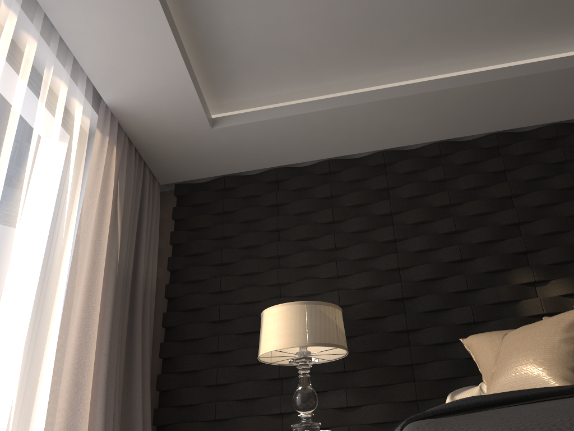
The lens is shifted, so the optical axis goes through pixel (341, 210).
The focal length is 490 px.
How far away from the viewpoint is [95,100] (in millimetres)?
2983

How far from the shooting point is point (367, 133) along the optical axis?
3.37 metres

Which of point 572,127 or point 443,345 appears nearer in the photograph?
point 443,345

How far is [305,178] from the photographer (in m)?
3.57

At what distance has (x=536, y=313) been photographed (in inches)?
114

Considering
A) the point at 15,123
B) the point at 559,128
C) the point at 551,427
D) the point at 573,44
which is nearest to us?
the point at 551,427

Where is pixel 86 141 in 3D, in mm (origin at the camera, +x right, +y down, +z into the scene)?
(-1404, -382, 2714)

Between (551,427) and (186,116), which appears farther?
(186,116)

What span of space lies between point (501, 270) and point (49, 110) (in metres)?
2.63

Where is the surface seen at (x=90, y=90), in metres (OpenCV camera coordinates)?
(-1.43, -0.68, 2.81)

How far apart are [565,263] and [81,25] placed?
2975 mm

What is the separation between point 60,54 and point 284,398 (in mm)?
2231

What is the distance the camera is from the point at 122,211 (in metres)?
2.94

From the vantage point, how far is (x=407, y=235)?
10.7ft

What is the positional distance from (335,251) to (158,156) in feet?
4.59

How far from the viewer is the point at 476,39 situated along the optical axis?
293cm

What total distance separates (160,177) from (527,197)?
2.60 metres

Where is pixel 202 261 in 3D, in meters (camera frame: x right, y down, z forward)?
(-0.98, 0.35, 3.45)

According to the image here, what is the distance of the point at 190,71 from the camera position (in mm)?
2796

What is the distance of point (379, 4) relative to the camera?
265 centimetres

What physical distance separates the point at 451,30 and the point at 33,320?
8.54 ft

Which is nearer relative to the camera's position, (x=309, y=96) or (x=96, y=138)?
(x=96, y=138)

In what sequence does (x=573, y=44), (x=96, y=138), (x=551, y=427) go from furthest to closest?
(x=573, y=44)
(x=96, y=138)
(x=551, y=427)
